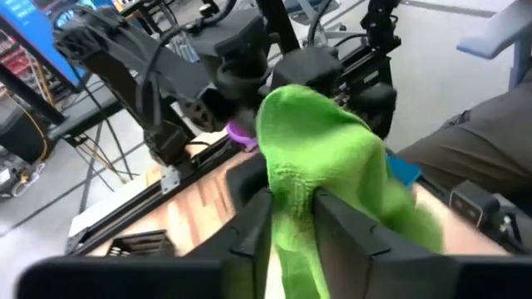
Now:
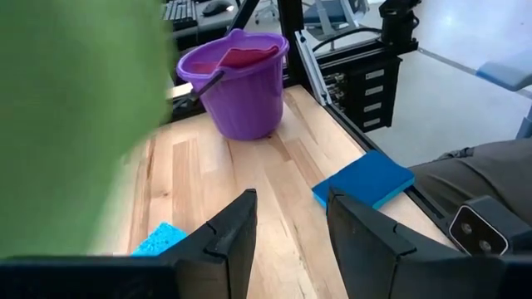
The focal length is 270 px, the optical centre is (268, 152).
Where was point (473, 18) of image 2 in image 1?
out of view
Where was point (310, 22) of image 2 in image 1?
[293, 12]
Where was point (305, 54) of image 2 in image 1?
hidden
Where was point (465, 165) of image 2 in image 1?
[466, 131]
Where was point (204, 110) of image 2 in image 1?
[245, 147]
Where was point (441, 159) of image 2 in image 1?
[445, 127]
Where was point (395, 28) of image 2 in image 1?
[377, 34]
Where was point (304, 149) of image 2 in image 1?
hidden
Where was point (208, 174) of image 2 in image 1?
hidden
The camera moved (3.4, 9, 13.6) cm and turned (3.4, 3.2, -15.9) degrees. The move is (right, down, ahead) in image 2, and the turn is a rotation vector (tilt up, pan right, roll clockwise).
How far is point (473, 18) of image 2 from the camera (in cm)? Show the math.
Same point in image 1: out of view, so can't triangulate
Depth by eye ≈ 272.7 cm
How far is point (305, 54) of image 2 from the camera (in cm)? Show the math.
Same point in image 1: hidden, so can't triangulate
Depth by eye ≈ 51.1 cm
